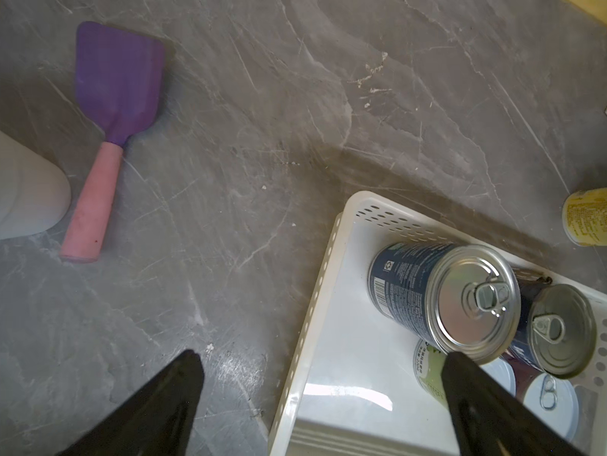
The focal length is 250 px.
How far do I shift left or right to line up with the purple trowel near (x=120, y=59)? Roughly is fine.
Left by 19 cm.

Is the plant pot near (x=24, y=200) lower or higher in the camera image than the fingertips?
Higher.

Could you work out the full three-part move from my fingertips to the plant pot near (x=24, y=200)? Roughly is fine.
Left by 21 cm, up by 2 cm, forward by 11 cm.

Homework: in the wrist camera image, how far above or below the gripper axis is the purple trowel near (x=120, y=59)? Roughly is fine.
Up by 11 cm.

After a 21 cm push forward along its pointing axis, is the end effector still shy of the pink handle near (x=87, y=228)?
No.

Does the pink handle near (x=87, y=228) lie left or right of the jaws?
Left.

